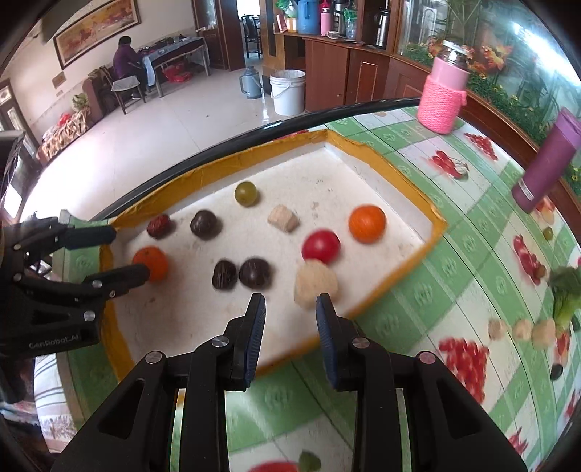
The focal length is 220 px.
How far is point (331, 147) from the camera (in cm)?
26.0
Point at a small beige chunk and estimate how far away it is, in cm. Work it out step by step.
Pixel: (284, 218)
Edges: (271, 210), (296, 227)
Size in the image = √((296 − 271)² + (227 − 210)²) = 30 px
Physical size ≈ 2.8 cm
Distance from the camera = focal length × physical size ÷ size in the image = 220 × 2.8 ÷ 30 = 20.5 cm
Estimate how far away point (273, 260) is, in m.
0.196
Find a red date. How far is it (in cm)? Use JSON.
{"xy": [159, 226], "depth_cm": 20.1}
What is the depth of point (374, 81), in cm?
101.5
